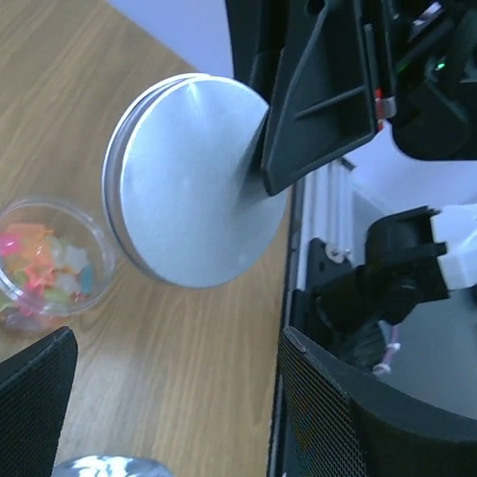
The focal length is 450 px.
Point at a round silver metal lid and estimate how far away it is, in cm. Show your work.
Pixel: (192, 214)
Edges: (170, 78), (212, 286)
Size in the image = sqrt((212 - 170)^2 + (286 - 78)^2) = 212 px
Actual size ≈ 8.0 cm
Distance from the camera = focal length * actual size / size in the image = 450 * 8.0 / 212 = 17.0 cm
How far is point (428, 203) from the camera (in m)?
0.725
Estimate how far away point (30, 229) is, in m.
0.317
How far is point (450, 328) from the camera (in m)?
0.670
